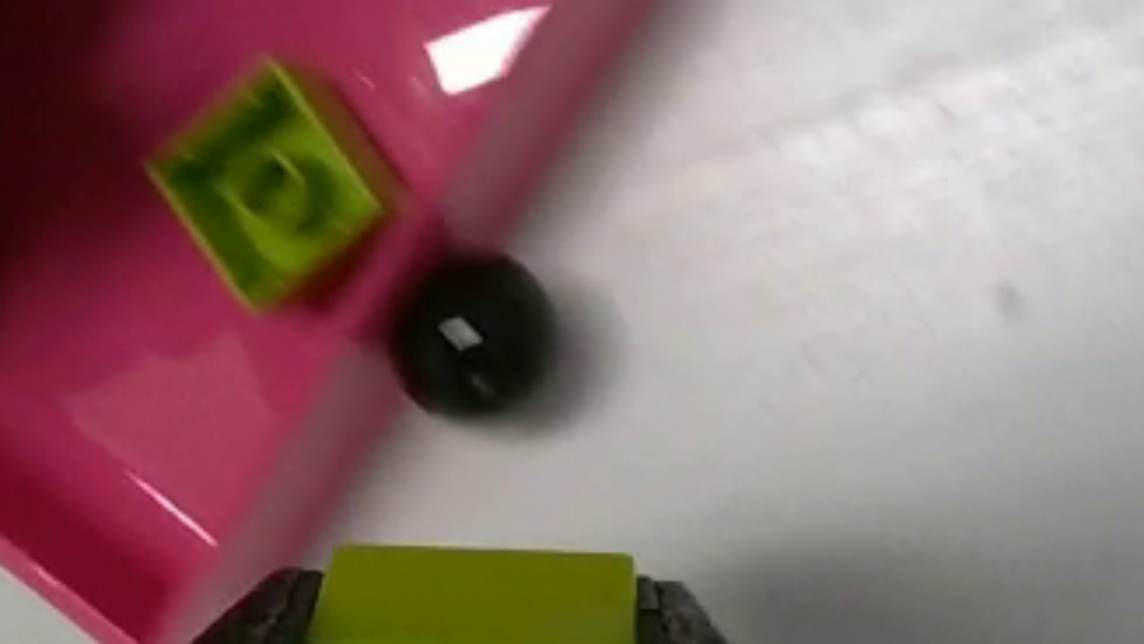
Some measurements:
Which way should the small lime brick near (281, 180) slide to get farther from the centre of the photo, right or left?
left
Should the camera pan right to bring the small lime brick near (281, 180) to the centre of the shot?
no
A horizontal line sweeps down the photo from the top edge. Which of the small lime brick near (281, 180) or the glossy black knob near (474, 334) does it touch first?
the small lime brick
